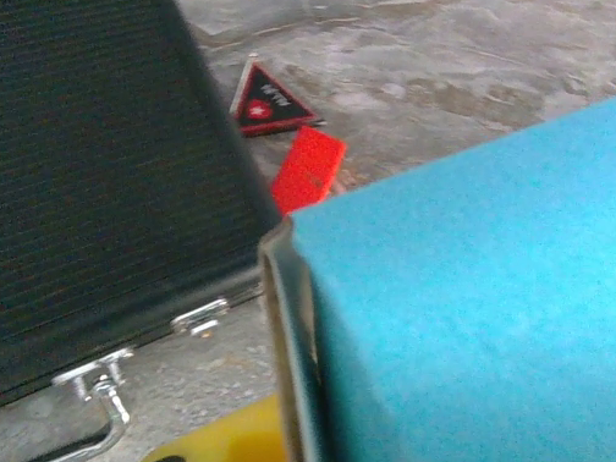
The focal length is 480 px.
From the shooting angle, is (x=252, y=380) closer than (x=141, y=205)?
No

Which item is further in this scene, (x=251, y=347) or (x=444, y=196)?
(x=251, y=347)

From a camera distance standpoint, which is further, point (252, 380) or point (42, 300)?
point (252, 380)

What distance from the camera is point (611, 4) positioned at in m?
0.44

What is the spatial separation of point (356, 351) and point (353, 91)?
308 mm

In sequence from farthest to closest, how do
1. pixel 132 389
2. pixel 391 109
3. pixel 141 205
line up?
1. pixel 391 109
2. pixel 132 389
3. pixel 141 205

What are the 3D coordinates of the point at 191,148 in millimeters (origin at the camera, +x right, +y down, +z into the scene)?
(-55, -39, 232)

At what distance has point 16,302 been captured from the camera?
0.20 m

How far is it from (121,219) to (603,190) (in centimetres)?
19.2

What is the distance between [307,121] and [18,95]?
162mm

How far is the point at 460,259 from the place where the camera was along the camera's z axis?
0.07 meters

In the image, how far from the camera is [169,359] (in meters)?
0.26

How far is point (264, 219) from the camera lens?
22.5 cm

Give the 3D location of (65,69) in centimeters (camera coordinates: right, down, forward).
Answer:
(-11.6, -7.7, 23.4)

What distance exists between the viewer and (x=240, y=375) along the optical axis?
0.26 metres

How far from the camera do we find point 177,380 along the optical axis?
0.836 feet

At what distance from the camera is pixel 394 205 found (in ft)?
0.24

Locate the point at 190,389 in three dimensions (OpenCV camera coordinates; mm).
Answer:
(-61, 82, 254)

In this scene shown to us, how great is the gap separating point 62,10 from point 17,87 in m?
0.05

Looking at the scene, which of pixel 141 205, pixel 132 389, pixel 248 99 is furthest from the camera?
pixel 248 99

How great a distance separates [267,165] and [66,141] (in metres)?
0.12

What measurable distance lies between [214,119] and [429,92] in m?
0.19

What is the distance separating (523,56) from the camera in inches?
15.40
